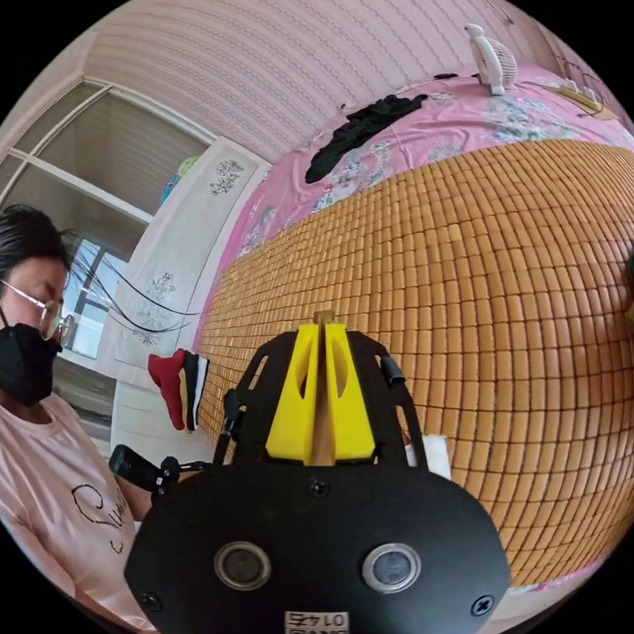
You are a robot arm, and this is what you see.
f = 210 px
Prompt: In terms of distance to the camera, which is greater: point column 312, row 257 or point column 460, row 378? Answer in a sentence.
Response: That would be point column 312, row 257.

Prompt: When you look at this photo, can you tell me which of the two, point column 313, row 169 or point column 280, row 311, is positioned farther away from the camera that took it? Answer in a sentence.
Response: It would be point column 313, row 169.

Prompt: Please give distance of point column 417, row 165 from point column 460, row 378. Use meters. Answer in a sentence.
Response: They're about 0.475 metres apart.

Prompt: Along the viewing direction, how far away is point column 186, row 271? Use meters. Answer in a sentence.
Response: I'd say 0.992 metres.

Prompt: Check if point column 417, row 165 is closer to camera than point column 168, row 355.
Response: yes

